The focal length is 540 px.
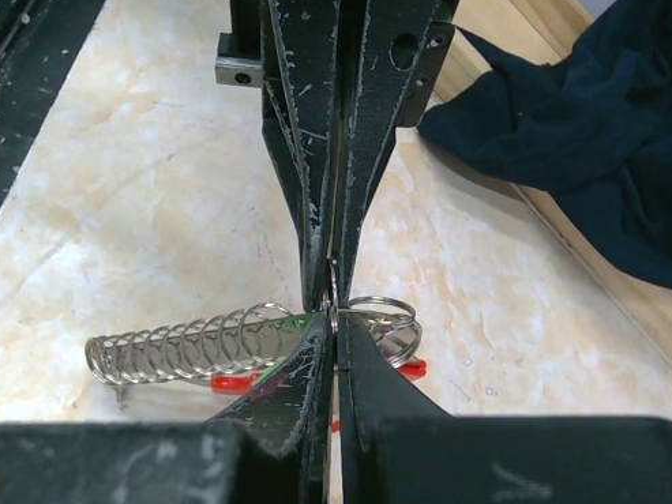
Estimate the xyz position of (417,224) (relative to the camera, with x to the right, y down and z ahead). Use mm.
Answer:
(61, -21, 394)

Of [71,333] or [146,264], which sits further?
[146,264]

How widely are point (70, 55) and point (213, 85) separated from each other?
0.089 meters

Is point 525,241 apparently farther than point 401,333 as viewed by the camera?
Yes

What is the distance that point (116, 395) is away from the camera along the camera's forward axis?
260 millimetres

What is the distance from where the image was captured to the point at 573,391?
38.8cm

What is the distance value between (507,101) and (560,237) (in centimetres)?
12.8

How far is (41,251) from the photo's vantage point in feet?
0.906

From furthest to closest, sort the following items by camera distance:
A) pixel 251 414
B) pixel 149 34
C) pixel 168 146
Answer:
1. pixel 149 34
2. pixel 168 146
3. pixel 251 414

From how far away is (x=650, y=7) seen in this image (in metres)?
0.422

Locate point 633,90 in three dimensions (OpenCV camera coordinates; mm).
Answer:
(238, -129, 417)

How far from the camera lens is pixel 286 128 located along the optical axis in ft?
0.563

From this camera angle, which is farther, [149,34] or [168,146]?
[149,34]

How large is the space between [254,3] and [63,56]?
229 millimetres

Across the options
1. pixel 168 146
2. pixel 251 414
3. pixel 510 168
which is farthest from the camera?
pixel 510 168

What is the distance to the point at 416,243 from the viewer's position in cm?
38.6

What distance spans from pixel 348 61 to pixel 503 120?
29.1 centimetres

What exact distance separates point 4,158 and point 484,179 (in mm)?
342

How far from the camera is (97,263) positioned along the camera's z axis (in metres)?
0.285

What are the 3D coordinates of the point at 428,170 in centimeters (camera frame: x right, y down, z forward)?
(7.4, -6.4, 42.4)

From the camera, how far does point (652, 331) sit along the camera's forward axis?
0.442 m

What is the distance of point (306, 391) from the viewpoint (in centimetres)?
9.3

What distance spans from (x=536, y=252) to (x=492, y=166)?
88 mm
